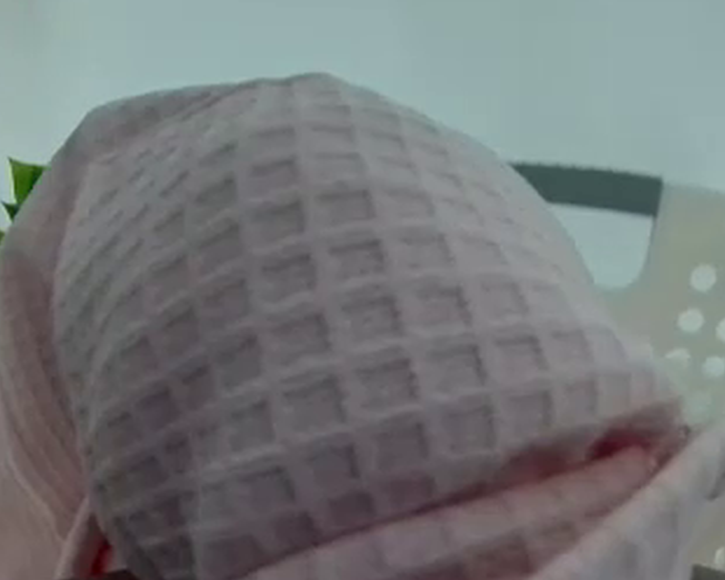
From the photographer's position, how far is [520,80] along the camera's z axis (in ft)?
1.209

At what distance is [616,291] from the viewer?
1.119 feet

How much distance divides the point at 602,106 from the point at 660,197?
0.121 metres

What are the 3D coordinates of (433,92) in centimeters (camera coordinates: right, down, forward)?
(8.2, -25.5, 42.9)

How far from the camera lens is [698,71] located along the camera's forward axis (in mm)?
262

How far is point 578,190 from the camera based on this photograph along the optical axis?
34.9cm

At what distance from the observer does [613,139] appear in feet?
1.066

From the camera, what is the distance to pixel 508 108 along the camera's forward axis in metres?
0.384

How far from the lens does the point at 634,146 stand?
314mm

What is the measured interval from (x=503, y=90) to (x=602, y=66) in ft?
0.379

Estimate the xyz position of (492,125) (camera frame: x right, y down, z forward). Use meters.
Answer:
(0.148, -0.204, 0.399)

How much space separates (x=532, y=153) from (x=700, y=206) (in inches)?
7.79

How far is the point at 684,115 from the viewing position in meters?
0.277

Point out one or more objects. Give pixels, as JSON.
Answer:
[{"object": "pink waffle-weave cloth", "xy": [356, 391]}]
